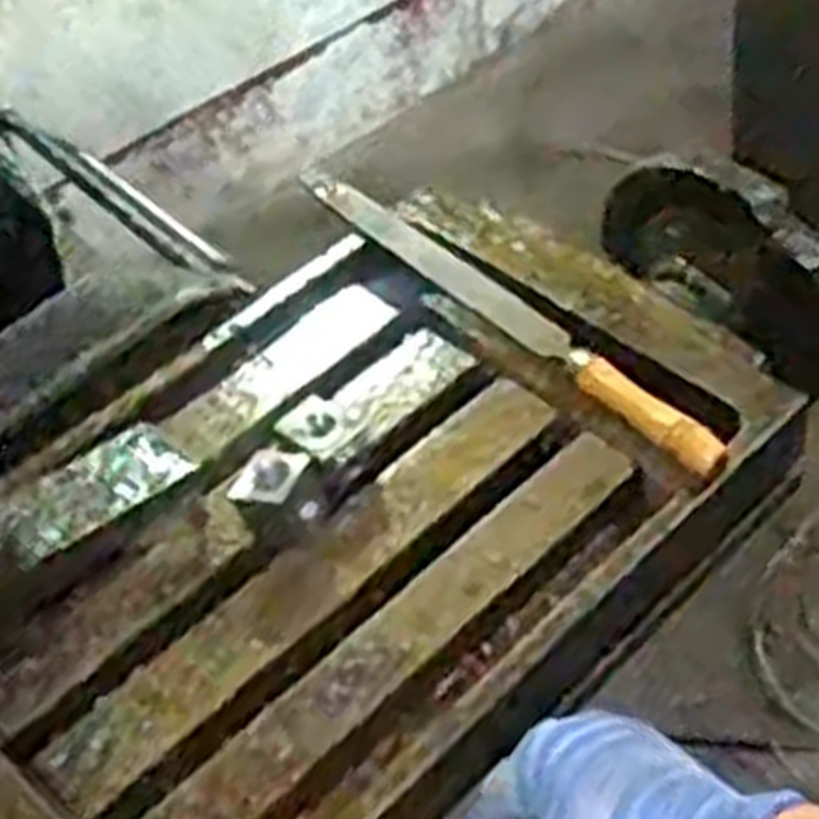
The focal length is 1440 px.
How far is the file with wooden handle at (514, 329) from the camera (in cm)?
66.4
